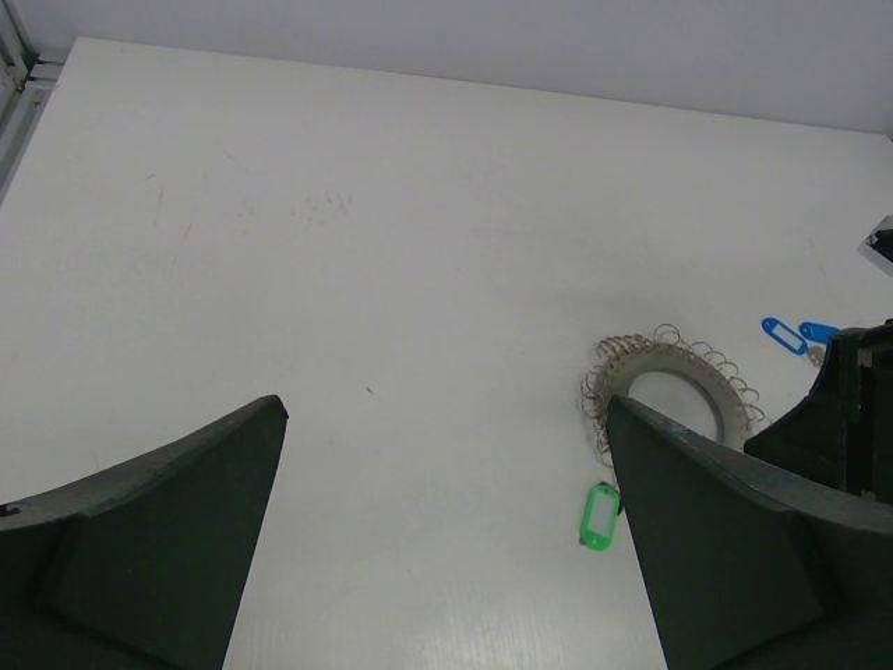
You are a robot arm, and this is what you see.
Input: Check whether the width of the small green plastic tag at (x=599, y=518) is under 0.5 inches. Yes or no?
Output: no
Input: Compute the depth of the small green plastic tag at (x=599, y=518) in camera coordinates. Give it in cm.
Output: 39.1 centimetres
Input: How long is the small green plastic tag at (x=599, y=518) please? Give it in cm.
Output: 4.9 centimetres
